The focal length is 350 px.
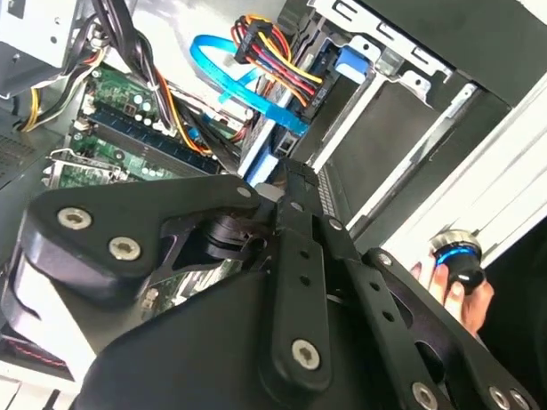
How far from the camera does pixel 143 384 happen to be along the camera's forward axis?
0.174ft

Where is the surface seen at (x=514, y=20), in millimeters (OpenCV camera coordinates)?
(112, -86, 162)

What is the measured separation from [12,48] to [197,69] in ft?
0.544

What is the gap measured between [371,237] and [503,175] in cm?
27.7

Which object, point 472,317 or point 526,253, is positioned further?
point 526,253

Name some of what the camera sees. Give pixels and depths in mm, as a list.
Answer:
- blue-ringed round button (456,257): 432 mm

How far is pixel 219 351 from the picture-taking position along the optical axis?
64mm

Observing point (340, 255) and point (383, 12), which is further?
point (383, 12)

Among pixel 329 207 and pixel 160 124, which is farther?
pixel 160 124

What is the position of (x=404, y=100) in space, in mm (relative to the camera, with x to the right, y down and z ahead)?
(103, -82, 276)

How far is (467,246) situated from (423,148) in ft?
0.962

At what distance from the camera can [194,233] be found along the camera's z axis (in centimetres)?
10.4

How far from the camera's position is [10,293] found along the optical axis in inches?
2.82

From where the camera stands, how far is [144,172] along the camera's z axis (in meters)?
0.377

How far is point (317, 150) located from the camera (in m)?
0.221

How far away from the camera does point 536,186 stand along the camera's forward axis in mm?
417

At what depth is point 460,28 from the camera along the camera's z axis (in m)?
0.164

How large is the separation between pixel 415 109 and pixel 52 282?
247 mm
